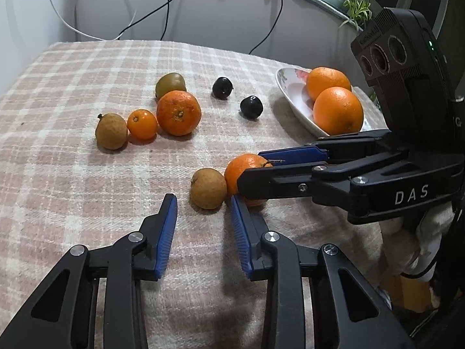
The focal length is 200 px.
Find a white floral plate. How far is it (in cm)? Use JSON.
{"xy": [291, 80], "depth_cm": 26.8}
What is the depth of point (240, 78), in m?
0.273
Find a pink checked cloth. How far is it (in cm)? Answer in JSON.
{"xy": [36, 189], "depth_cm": 10.5}
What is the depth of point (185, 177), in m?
0.145
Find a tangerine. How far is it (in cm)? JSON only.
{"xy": [178, 112], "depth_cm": 15.7}
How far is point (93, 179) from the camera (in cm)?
12.5
